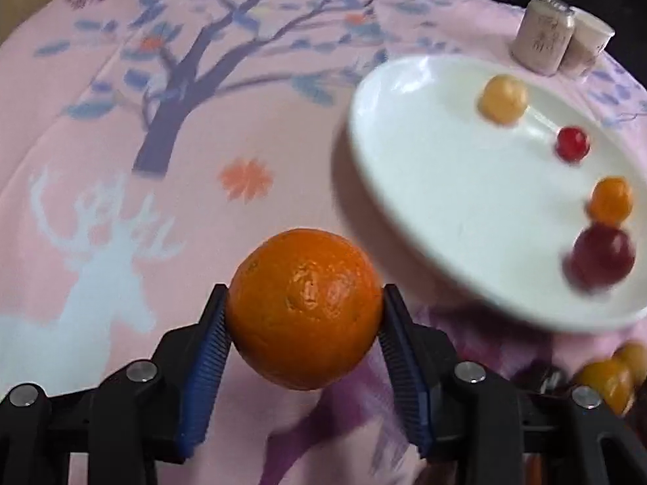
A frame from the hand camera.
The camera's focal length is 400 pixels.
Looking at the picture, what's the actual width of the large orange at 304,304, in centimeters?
That'd be about 4.3 cm.
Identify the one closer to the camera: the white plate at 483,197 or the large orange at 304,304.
Going with the large orange.
